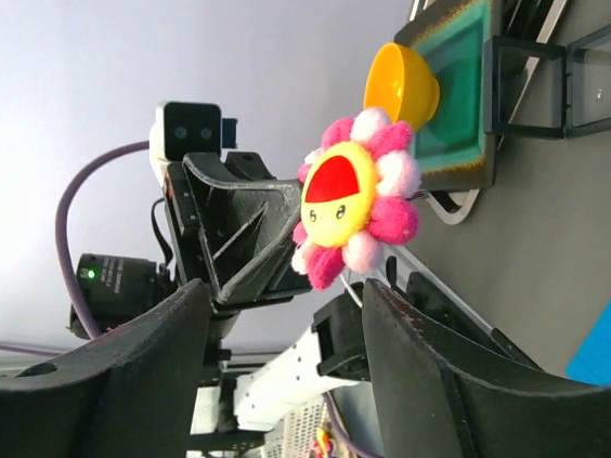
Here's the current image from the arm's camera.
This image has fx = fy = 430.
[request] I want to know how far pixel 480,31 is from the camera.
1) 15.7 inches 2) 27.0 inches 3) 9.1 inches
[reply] 1
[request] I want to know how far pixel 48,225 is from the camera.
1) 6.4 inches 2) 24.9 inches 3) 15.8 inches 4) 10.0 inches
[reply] 2
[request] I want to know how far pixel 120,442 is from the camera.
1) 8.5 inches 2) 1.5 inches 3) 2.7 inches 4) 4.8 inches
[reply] 3
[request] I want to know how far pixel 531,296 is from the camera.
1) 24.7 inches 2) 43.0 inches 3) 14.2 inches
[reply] 3
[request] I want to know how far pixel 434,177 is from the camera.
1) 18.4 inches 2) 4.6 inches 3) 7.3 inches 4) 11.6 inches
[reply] 1
